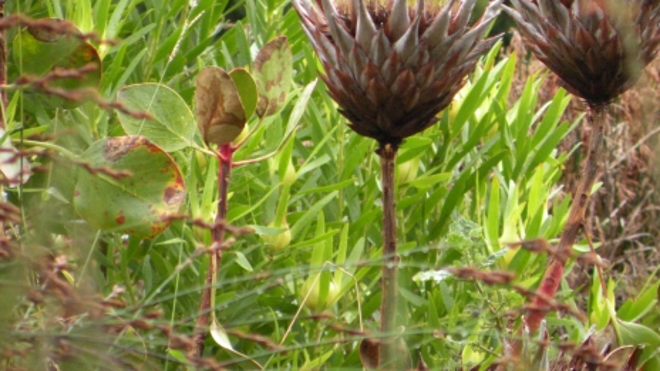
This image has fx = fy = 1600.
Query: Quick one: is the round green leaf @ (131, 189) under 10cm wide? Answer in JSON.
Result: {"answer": true}
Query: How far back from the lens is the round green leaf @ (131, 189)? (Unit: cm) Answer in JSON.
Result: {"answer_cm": 98.2}
